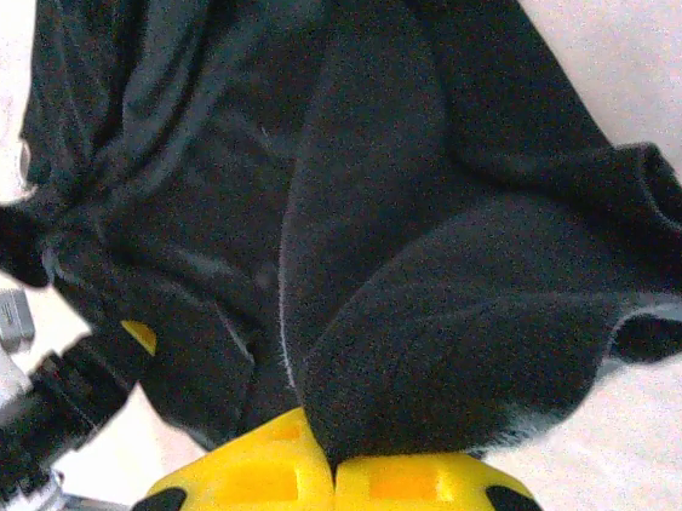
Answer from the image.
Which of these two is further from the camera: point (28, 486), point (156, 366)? point (156, 366)
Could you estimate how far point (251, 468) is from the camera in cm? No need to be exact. 7
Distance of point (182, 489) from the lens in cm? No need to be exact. 6
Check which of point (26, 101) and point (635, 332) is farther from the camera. point (26, 101)
